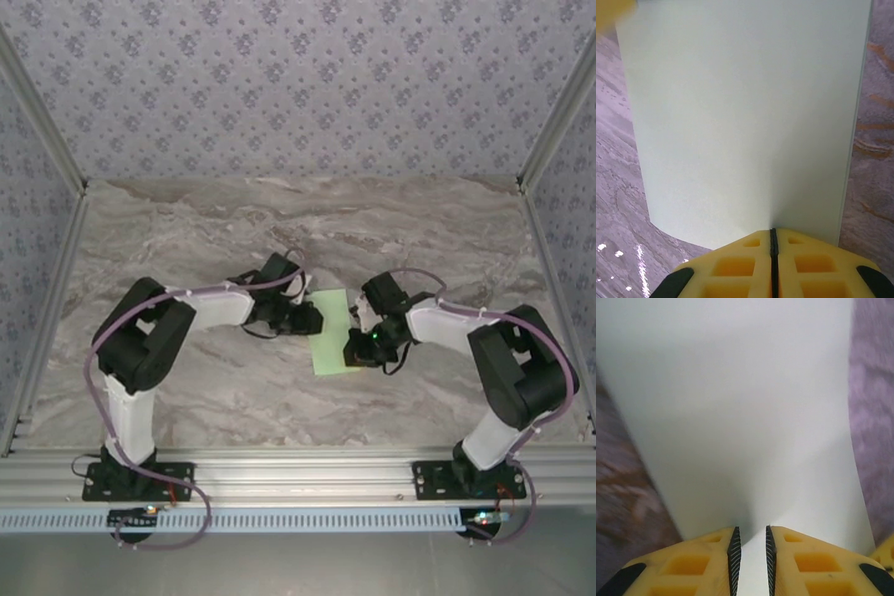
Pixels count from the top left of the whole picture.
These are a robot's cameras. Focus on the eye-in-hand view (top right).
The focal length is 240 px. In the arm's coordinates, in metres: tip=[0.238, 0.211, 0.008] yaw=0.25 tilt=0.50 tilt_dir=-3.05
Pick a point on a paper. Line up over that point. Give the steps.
Paper: at (747, 111)
Where the gripper would land: (776, 240)
Error right in the picture ≈ -0.009 m
Error up in the picture ≈ 0.050 m
Picture right, in the arm's axes = (cos(yaw), sin(yaw)) = (cos(0.25), sin(0.25)) = (0.969, 0.247)
Picture up, in the arm's axes = (-sin(yaw), cos(yaw)) = (-0.247, 0.969)
Move = error right × picture right + error up × picture up = -0.009 × (0.969, 0.247) + 0.050 × (-0.247, 0.969) = (-0.021, 0.046) m
New position = tip + move = (0.238, 0.211) + (-0.021, 0.046) = (0.217, 0.257) m
Distance to move = √((-0.021)² + 0.046²) = 0.051 m
Lined up before the move (within 0.02 m)? 0.051 ≥ 0.02, so no
